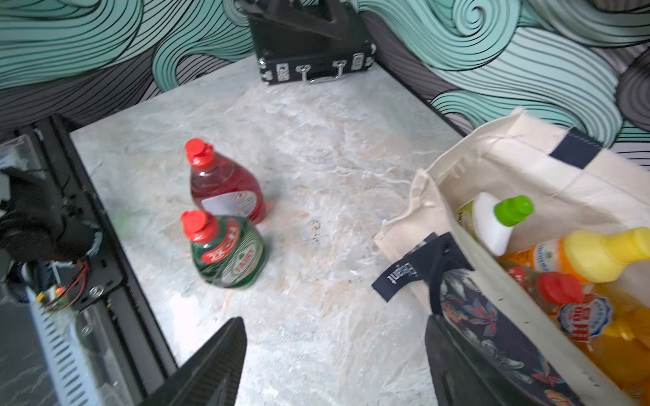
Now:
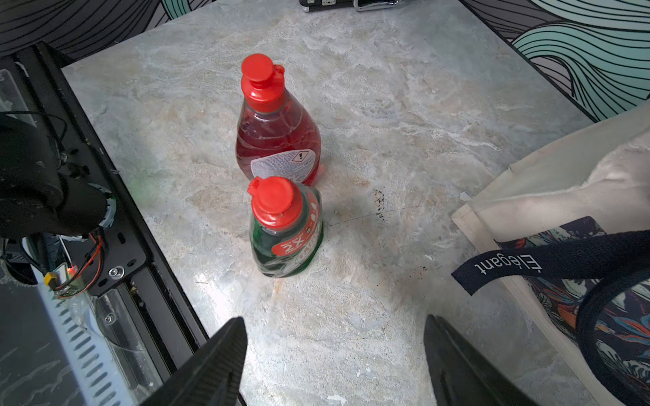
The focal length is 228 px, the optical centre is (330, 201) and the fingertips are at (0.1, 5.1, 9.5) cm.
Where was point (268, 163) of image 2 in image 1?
[215, 201]
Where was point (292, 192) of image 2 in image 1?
[206, 217]
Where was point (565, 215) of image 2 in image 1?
[425, 232]
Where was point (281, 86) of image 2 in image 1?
[211, 155]
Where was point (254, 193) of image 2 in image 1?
[184, 219]
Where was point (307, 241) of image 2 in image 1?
[229, 252]
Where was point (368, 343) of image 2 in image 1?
[300, 344]
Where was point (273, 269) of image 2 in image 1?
[208, 275]
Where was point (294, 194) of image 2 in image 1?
[208, 219]
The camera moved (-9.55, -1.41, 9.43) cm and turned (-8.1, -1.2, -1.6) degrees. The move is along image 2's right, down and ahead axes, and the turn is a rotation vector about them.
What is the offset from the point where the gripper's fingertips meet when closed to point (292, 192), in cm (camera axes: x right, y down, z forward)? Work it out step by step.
In image 1: (206, 217)
Lens distortion: small
Without the rotation = (206, 217) rotated by (8.1, 1.2, 1.6) degrees = (212, 181)
Shift in x = 212 - 292 = -80 px
Pixels from centre = 212 - 330 = -118 px
Depth = (focal length * move right - pixels from centre * move ahead) / shift = (228 * (-9.55) - (-118) * 9.43) / (-80) = (-2177.4 - (-1112.74)) / (-80) = -1064.66 / (-80) = 13.3 cm
Right of the camera = (x - centre x) * depth / focal length = (292 - 330) * 13.3 / 228 = -2.2 cm
Down from the camera = (y - centre y) * depth / focal length = (192 - 201) * 13.3 / 228 = -0.5 cm
From the fingertips = (right, down, depth) - fingertips = (-2.2, -0.5, 13.3) - (0.1, 5.1, 9.5) = (-2.3, -5.6, 3.8) cm
Between the fingers? no
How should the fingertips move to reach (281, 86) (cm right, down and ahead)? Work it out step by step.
In image 1: (211, 155)
Lens distortion: small
Without the rotation = (211, 155) rotated by (8.1, 1.2, 1.6) degrees = (214, 118)
Shift in x = 214 - 281 = -67 px
Pixels from centre = 214 - 330 = -116 px
Depth = (focal length * move right - pixels from centre * move ahead) / shift = (228 * (-9.55) - (-116) * 9.43) / (-67) = (-2177.4 - (-1093.88)) / (-67) = -1083.52 / (-67) = 16.2 cm
Right of the camera ~ -3.5 cm
Down from the camera ~ -7.7 cm
From the fingertips = (right, down, depth) - fingertips = (-3.5, -7.7, 16.2) - (0.1, 5.1, 9.5) = (-3.6, -12.8, 6.7) cm
Between the fingers? no
